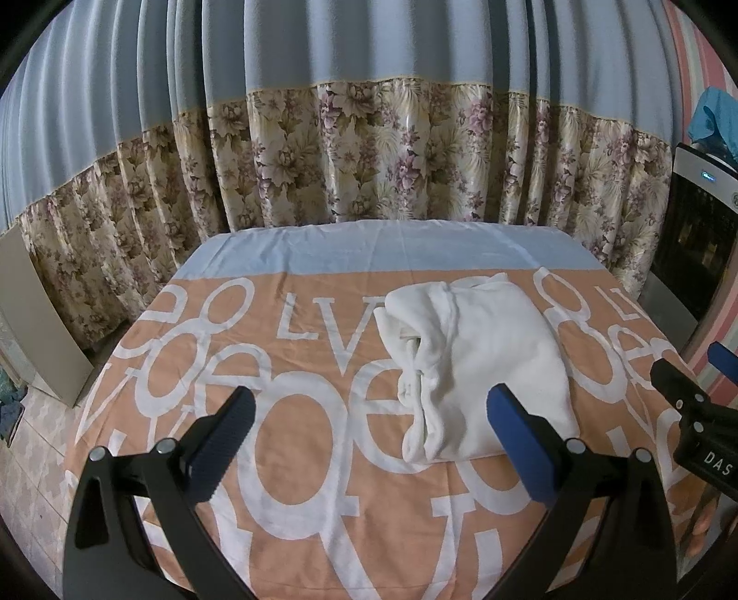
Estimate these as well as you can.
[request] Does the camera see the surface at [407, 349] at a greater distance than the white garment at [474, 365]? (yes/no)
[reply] yes
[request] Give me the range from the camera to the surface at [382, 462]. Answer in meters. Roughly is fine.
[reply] The surface at [382, 462] sits about 0.24 m away.
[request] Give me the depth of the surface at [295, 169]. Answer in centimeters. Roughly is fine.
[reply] The camera is 82 cm from the surface at [295, 169].
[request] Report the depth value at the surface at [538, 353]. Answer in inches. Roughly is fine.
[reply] The camera is 11 in from the surface at [538, 353].
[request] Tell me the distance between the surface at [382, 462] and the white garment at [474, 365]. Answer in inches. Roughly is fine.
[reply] It's about 5 in.
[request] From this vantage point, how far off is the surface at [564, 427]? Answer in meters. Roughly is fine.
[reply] Looks like 0.22 m.
